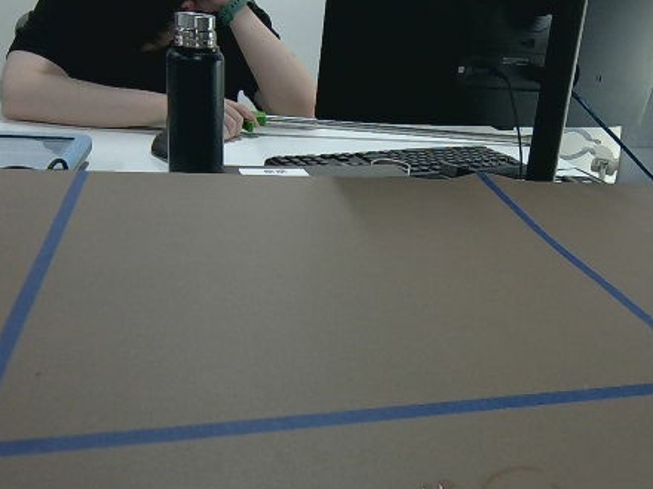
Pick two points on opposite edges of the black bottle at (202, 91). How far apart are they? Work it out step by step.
Physical size ≈ 6.9 cm
Opposite edges: (166, 91), (223, 91)
Size in the image = 223 - 166 = 57 px
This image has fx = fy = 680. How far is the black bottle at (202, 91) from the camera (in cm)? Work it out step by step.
Distance from the camera = focal length * physical size / size in the image = 680 * 6.9 / 57 = 82.3 cm
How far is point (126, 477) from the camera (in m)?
0.285
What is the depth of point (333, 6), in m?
0.746
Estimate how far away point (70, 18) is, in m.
1.158
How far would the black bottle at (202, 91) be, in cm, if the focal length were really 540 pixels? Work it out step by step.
Distance from the camera = focal length * physical size / size in the image = 540 * 6.9 / 57 = 65.4 cm
